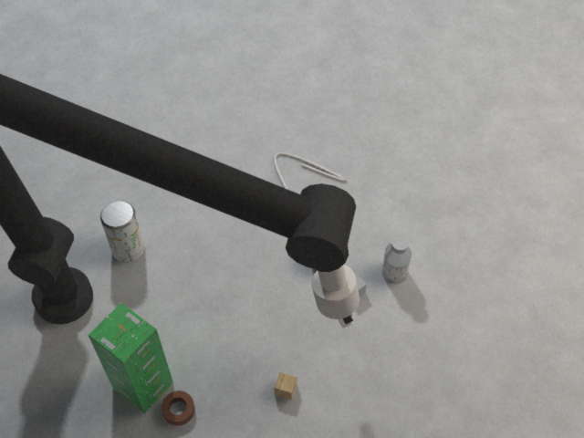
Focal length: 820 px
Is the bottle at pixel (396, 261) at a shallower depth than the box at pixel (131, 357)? No.
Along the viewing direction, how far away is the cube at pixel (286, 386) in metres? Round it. 1.4 meters.
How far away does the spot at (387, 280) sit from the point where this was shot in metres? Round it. 1.6 meters.
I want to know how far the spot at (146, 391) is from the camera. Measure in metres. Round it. 1.4 meters.
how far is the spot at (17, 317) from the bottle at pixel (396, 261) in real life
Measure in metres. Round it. 0.7 meters.
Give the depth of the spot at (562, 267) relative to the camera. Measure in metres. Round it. 1.6 meters.
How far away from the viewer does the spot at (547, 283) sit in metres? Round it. 1.6 meters.
